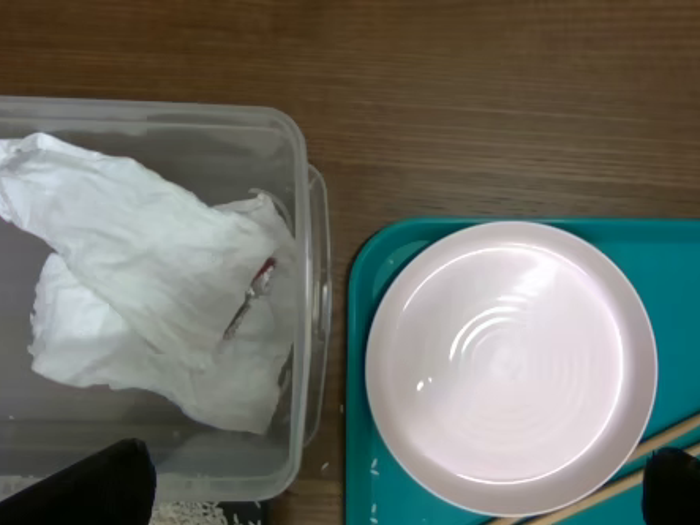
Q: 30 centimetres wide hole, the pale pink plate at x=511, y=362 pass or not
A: yes
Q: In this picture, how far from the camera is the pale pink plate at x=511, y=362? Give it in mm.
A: I'd say 342 millimetres.
